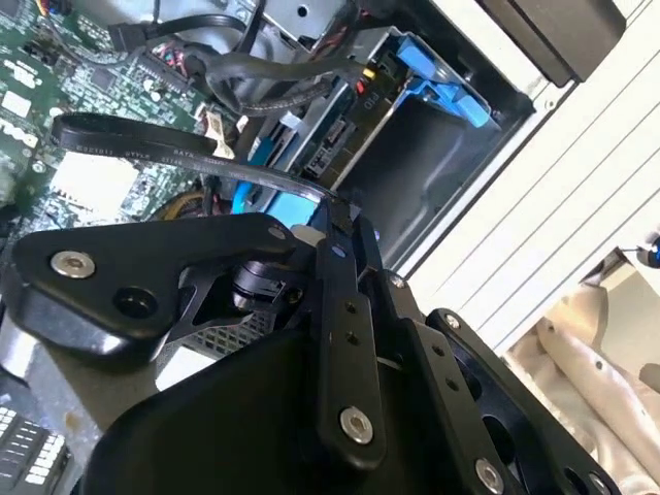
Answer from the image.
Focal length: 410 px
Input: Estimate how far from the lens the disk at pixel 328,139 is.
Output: approx. 17.9 cm
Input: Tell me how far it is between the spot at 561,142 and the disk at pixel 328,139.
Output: approx. 27.9 cm
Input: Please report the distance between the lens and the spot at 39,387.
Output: approx. 6.5 cm
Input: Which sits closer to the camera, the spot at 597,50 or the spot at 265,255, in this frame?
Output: the spot at 265,255
